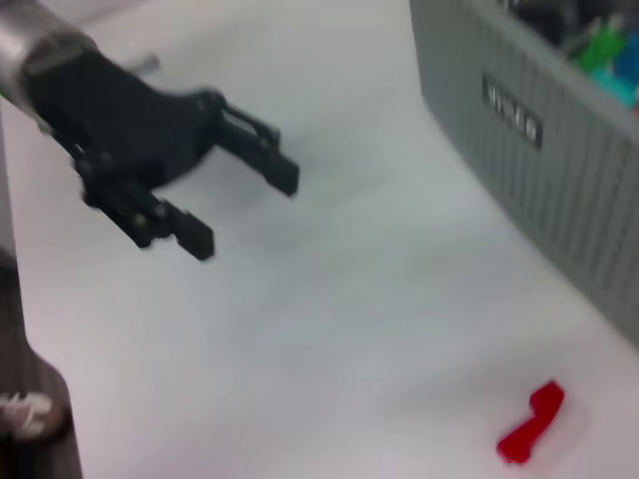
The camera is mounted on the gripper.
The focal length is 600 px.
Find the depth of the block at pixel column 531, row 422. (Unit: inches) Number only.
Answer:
12.6
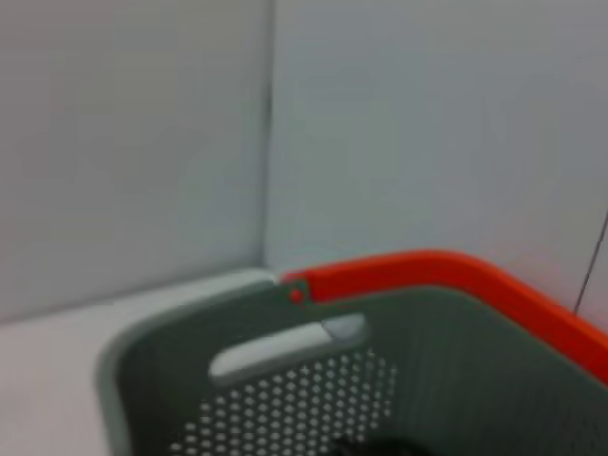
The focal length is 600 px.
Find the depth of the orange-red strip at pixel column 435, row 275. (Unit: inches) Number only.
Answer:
16.4
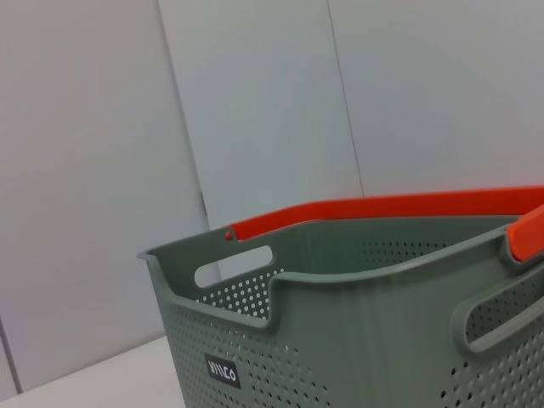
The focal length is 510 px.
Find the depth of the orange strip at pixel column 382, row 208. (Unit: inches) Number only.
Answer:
23.0
